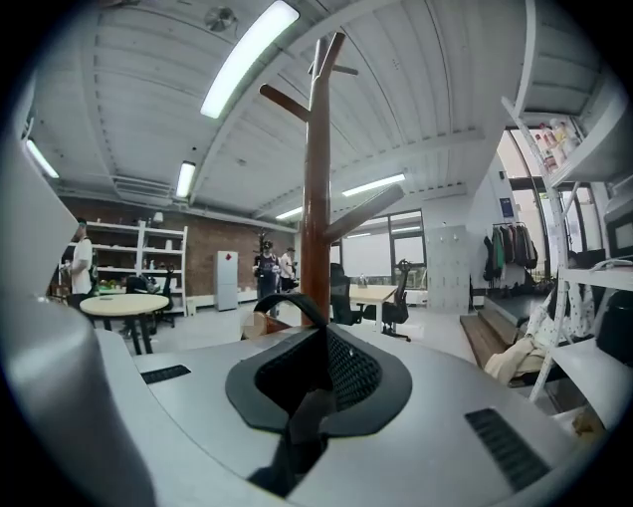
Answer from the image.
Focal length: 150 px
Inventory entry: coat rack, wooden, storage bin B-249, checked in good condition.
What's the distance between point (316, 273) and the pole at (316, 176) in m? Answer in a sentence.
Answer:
The distance is about 0.10 metres.
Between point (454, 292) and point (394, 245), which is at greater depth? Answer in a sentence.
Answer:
My answer is point (394, 245).
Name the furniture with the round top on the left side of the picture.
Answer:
It is a round table with a pale top and dark legs.
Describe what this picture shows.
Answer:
A wide-angle view shows a white-ceilinged room with a brown branched post in the middle, a grey surface with a black holder in front, and tables, chairs, shelves, hanging clothes and a few people in the background.
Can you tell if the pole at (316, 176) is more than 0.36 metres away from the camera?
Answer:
no
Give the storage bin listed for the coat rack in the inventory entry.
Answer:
Bin B-249
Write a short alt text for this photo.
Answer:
Fisheye view of a bright workshop-style room with a brown branched post rising behind a black mesh-lined holder.
